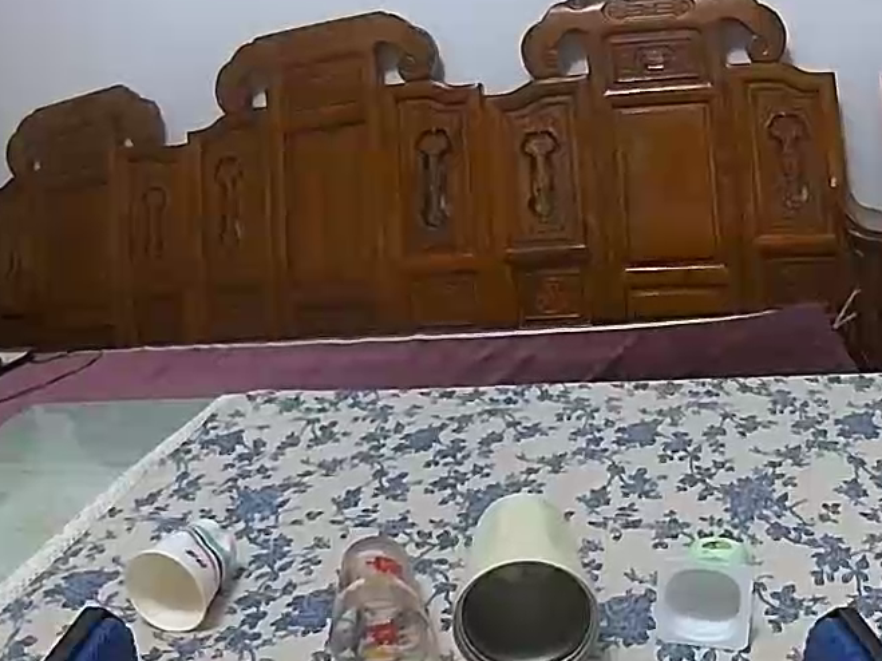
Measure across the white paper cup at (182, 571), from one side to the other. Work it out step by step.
Real size: about 6.7 cm
Edge pixels: (162, 538), (208, 614)
Size in the image = sqrt((208 - 162)^2 + (614 - 538)^2) = 89 px
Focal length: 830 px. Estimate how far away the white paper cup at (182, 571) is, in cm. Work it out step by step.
Depth = focal length * real size / size in the image = 830 * 6.7 / 89 = 62.5 cm
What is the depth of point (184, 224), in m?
1.825
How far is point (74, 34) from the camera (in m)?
1.815
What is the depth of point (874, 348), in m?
1.147
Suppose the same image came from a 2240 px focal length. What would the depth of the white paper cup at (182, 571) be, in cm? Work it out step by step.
Depth = focal length * real size / size in the image = 2240 * 6.7 / 89 = 168.6 cm
